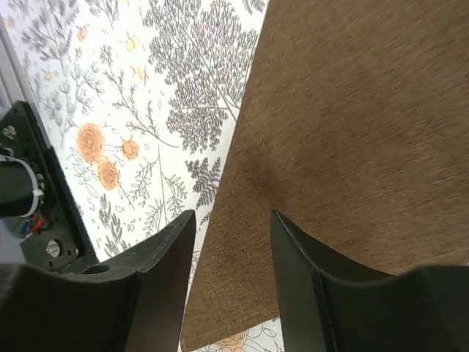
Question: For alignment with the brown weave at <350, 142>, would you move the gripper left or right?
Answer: right

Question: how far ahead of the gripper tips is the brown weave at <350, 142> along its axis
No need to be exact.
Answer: 2 inches

